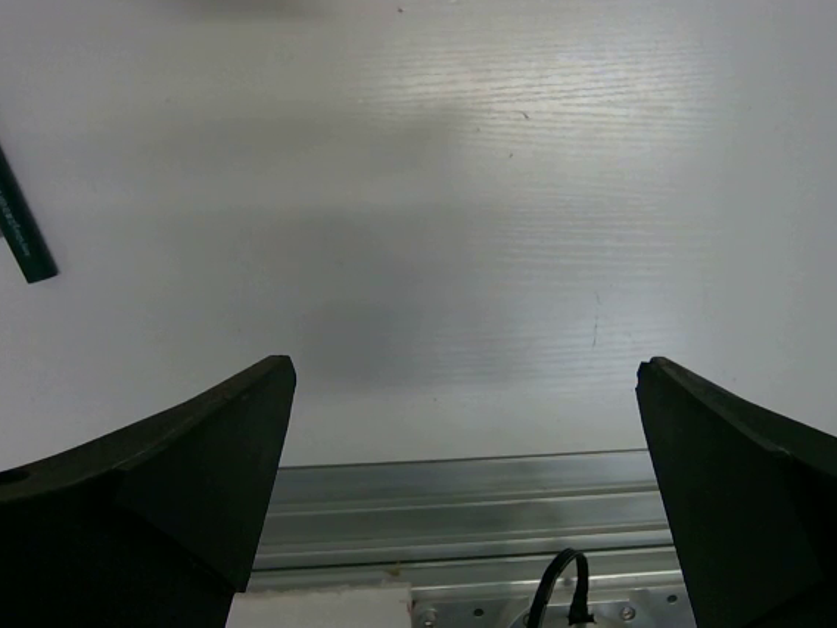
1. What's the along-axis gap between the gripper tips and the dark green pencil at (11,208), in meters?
0.126
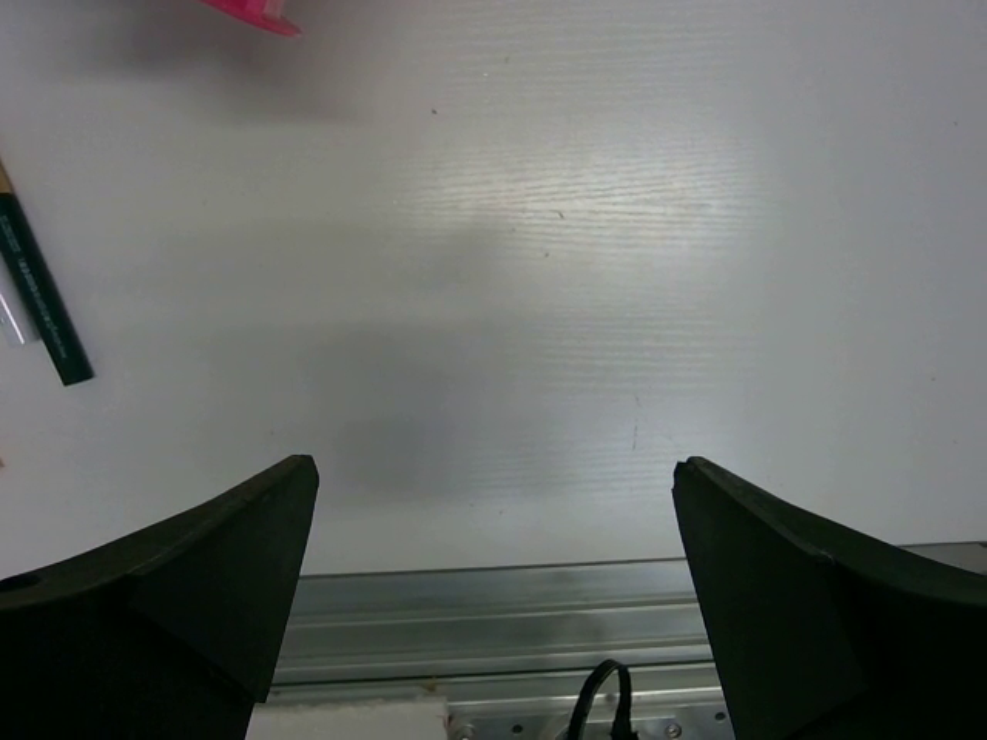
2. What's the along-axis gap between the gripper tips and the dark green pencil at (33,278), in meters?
0.143
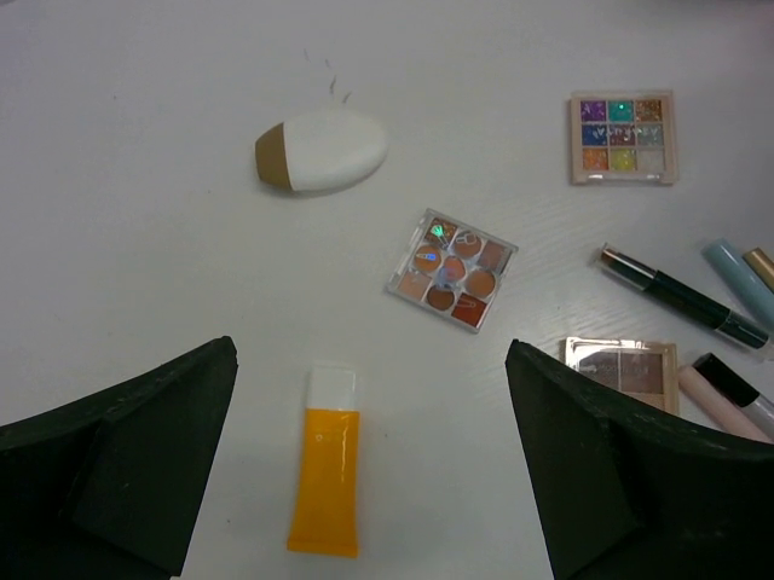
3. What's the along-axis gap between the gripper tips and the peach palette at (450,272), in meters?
0.142
